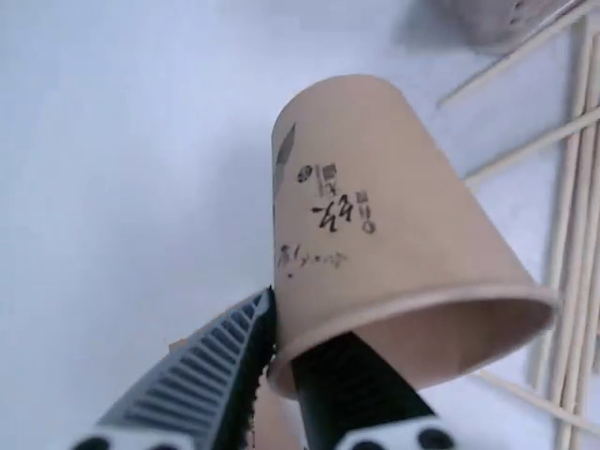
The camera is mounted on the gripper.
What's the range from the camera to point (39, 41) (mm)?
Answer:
306
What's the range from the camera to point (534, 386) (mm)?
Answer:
231
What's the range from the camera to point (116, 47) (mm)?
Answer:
287
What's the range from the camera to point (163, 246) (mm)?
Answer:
285
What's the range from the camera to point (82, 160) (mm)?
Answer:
300
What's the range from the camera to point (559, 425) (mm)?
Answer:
229
